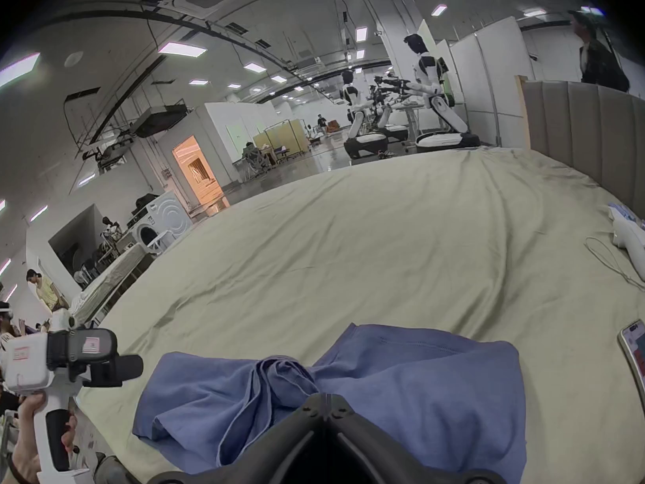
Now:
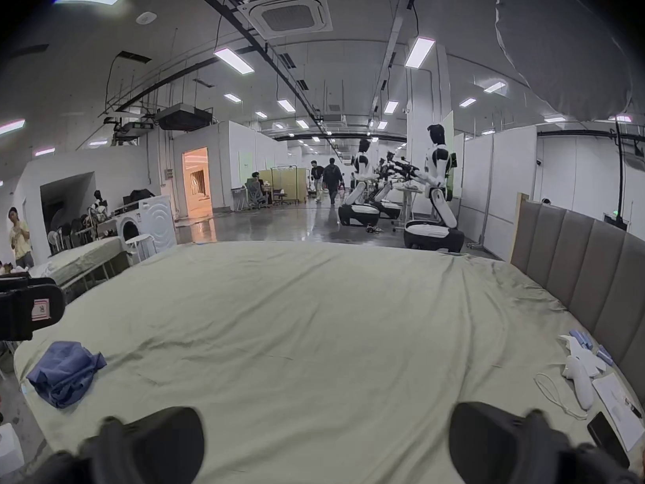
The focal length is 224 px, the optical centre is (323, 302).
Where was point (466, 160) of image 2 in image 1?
[457, 65]
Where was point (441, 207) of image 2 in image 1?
[446, 113]
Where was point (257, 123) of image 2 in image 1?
[233, 95]
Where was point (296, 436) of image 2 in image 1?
[325, 336]
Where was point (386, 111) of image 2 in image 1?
[359, 39]
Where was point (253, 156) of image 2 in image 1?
[243, 126]
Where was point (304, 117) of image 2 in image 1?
[278, 72]
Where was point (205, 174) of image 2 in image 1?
[202, 159]
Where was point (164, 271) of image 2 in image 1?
[185, 247]
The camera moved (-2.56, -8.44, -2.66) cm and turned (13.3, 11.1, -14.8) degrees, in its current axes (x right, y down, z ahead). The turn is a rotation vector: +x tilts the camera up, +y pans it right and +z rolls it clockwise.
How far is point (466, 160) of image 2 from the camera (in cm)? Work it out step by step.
Same point in image 1: (457, 65)
Lens distortion: too large to triangulate
Estimated depth ≈ 292.1 cm
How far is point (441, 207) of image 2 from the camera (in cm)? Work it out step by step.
Same point in image 1: (446, 113)
Lens distortion: too large to triangulate
Estimated depth ≈ 220.0 cm
